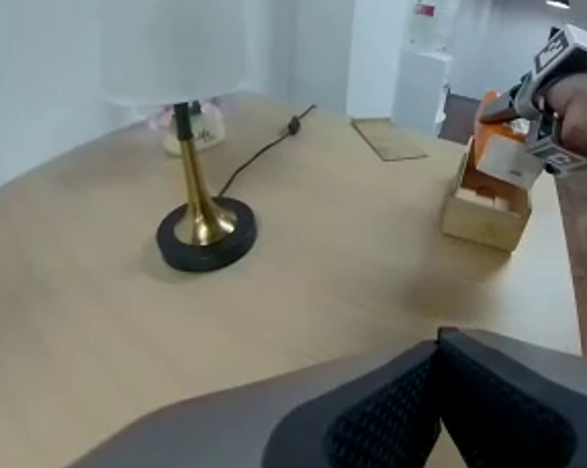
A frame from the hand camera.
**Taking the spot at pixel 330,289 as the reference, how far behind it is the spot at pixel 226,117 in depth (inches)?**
16.7 inches

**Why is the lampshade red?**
It isn't red; it's white.

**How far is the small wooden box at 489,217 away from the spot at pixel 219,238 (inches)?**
13.7 inches

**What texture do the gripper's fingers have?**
A fine raised grid or dotted texture

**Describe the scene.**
A pale wood-coloured table holds a lamp with a white shade, a small open box and a flat rectangular item. At the right, a hand is at a grey device with black-and-white markers, near an orange and white item over the box. Dark gripper fingers show at the bottom, and the walls behind are pale.

